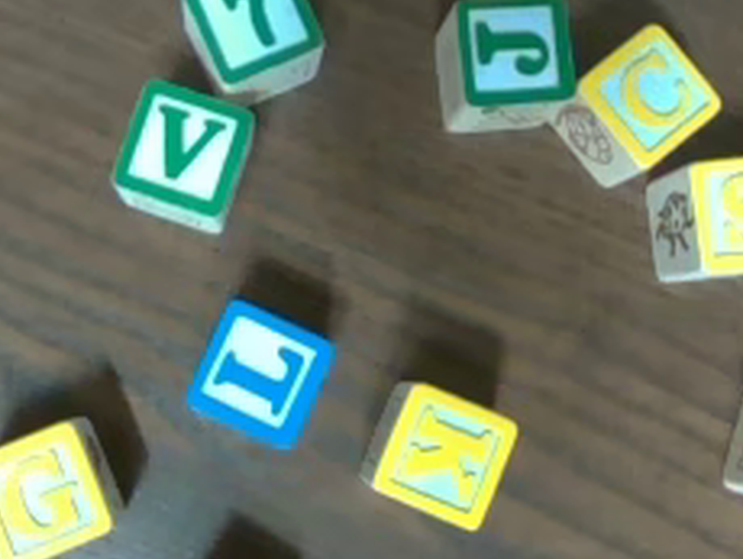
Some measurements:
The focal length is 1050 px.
What depth does the camera see the yellow cube seen at (440, 441) at (m)? No need to be exact.
The camera's distance to the yellow cube seen at (440, 441) comes out to 0.27 m.
In this image, is the yellow cube seen at (440, 441) narrower than 0.02 m?
No.
